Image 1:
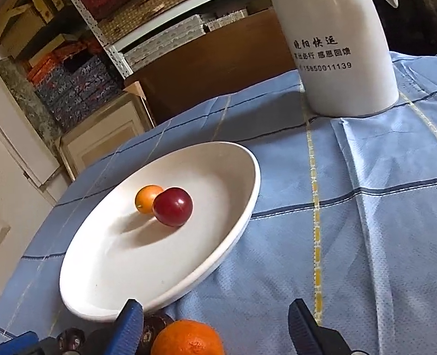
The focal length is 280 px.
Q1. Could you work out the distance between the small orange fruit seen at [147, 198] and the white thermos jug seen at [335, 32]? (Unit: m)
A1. 0.289

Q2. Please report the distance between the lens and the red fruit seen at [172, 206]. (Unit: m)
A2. 0.268

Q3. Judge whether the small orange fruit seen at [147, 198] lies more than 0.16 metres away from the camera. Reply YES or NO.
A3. YES

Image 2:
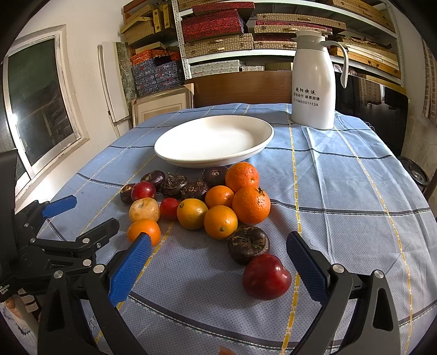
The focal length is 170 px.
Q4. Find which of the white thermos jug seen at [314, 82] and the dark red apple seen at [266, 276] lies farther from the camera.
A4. white thermos jug

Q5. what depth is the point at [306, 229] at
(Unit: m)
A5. 0.171

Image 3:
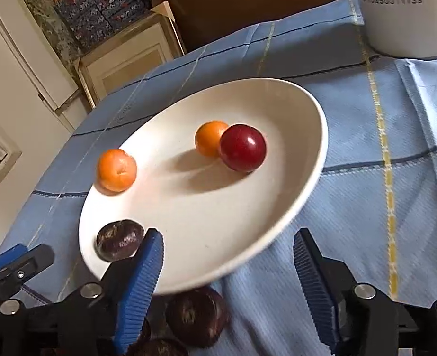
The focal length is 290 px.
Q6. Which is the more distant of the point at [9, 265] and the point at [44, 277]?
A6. point at [44, 277]

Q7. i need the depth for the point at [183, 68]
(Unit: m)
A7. 0.566

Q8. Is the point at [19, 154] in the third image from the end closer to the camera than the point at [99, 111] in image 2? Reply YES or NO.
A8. NO

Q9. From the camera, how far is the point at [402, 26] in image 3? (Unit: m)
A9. 0.240

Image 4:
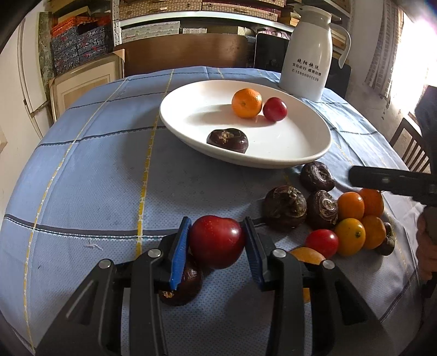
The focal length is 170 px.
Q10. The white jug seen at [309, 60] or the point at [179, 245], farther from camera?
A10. white jug seen at [309, 60]

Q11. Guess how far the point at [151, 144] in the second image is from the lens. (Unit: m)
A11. 0.447

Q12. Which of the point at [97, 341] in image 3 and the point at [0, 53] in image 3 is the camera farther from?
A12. point at [0, 53] in image 3

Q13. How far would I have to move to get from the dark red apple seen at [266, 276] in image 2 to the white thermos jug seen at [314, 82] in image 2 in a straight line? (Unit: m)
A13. 0.460

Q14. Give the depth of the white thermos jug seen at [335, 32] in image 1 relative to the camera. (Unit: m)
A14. 0.271

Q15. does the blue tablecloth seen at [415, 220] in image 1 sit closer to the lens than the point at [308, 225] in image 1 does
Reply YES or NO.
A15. YES

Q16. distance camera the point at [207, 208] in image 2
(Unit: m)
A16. 0.196

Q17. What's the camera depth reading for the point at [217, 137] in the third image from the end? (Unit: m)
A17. 0.392

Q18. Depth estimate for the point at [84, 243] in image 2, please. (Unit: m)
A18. 0.097

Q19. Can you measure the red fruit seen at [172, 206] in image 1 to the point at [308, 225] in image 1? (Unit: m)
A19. 0.130

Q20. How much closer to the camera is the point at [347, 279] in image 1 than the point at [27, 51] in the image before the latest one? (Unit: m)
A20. 0.983

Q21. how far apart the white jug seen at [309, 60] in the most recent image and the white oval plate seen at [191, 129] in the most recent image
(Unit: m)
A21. 0.376

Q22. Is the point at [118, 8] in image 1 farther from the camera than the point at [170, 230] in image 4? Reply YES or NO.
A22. YES

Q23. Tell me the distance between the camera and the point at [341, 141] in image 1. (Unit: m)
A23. 0.288

